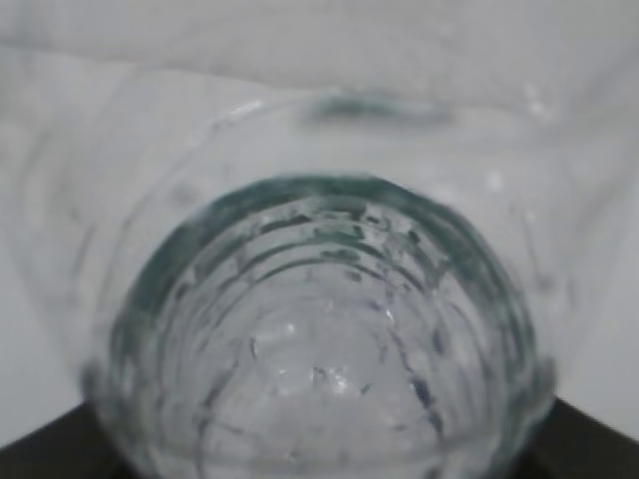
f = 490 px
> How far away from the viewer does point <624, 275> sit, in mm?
270 millimeters
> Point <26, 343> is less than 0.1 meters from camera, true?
No
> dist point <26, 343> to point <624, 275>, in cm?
31.0 centimeters
